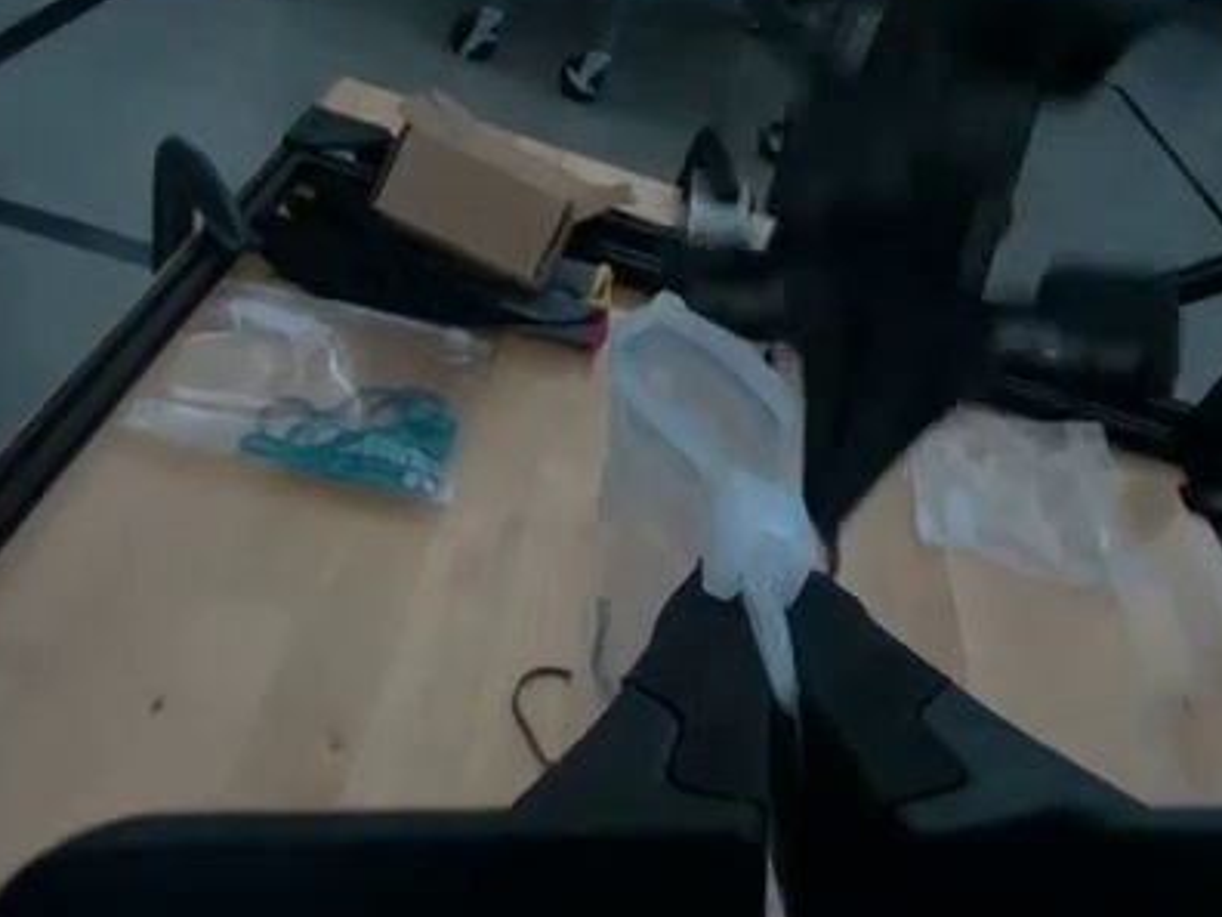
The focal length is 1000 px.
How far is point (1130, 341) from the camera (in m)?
0.30
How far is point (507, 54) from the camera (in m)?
2.79
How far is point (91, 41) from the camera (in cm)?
215.7
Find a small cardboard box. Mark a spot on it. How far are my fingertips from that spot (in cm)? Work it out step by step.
Where the fingertips would meet: at (759, 594), depth ≈ 11.0 cm
Small cardboard box: at (470, 192), depth ≈ 56.8 cm
Forward = object depth - fingertip depth = 56.8 - 11.0 = 45.8 cm
Right of the fingertips ≈ -12.2 cm
Down from the fingertips ≈ -14.8 cm
Distance = sqrt(forward^2 + right^2 + down^2) = sqrt(45.8^2 + (-12.2)^2 + (-14.8)^2) = 49.7 cm
